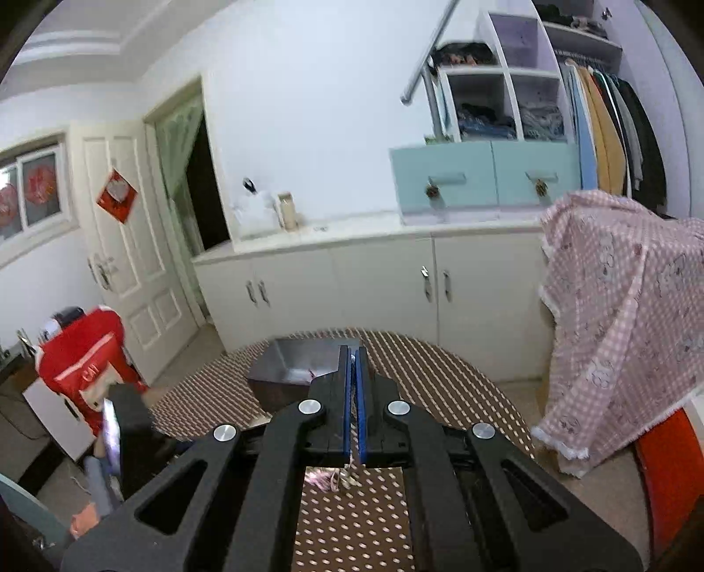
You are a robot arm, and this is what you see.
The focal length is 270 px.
A string stretched from the spot at (144, 209) to the spot at (170, 229) would measure 34 cm.
A string stretched from the spot at (141, 218) to the spot at (419, 321) would measure 208 cm.
A string stretched from the spot at (317, 86) to the spot at (149, 234) would measure 165 cm.
In this image, the depth of the spot at (419, 321) is roughly 100 cm.
The depth of the spot at (141, 218) is 161 cm.
In this photo, of the spot at (149, 234) and the spot at (254, 206), the one closer to the camera is the spot at (254, 206).
